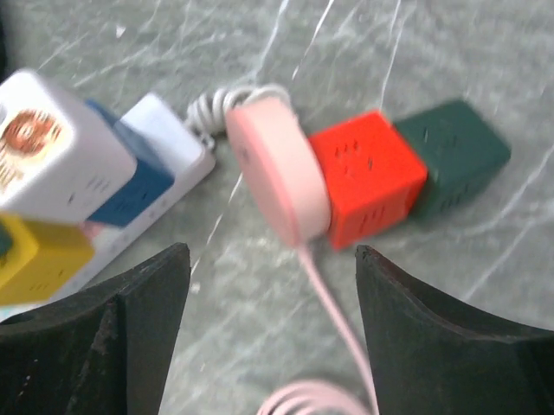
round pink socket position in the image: (280,169)
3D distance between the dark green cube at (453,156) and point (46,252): 261 mm.
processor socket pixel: Not found.
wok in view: No.
